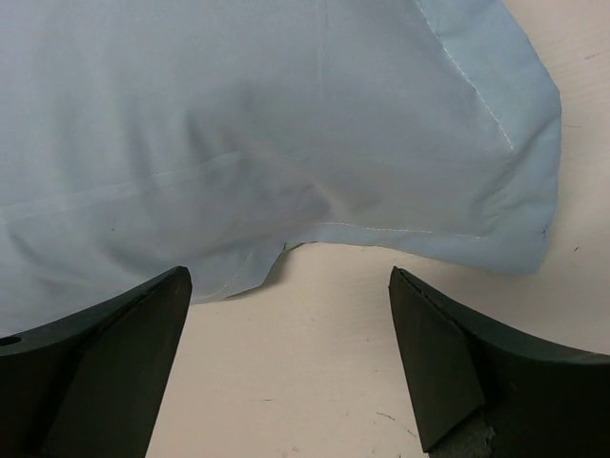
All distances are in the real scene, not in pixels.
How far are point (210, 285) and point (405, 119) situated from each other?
224mm

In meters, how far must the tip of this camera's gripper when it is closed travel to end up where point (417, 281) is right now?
0.050

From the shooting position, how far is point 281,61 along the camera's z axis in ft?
0.519

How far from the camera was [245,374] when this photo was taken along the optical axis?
0.368 metres

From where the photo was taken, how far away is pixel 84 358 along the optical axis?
7.8 cm

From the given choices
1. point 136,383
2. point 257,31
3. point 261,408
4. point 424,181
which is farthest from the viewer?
point 261,408

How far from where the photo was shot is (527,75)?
6.81 inches

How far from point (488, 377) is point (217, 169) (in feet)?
0.530

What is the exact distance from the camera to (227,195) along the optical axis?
0.706 ft

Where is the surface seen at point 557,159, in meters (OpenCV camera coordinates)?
(0.133, -0.039, 0.194)

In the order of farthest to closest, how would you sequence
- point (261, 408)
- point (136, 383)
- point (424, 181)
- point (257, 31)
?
point (261, 408) > point (424, 181) > point (257, 31) > point (136, 383)

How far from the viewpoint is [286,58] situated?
15.8 centimetres

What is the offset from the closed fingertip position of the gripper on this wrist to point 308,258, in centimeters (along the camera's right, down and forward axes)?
(0.9, 0.4, 17.5)

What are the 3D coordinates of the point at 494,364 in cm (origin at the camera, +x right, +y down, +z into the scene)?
(3.5, 2.4, 6.9)

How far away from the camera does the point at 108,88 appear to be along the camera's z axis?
0.553ft

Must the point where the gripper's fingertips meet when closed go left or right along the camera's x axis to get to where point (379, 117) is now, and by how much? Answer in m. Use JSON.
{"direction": "right", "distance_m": 0.041}

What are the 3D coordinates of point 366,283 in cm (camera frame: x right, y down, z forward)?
(5.0, 4.0, 30.7)

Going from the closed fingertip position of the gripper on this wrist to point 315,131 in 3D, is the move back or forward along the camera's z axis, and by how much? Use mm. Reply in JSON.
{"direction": "forward", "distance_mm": 31}

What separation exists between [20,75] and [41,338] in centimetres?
15.7

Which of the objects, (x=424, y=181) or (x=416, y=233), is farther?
(x=416, y=233)

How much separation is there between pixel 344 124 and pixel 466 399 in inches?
5.21

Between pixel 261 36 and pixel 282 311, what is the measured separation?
0.241 meters

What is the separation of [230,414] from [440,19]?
381mm

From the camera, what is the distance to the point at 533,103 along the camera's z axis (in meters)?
0.175

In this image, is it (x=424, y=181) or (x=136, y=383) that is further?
(x=424, y=181)

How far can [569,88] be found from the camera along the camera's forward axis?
0.774 feet
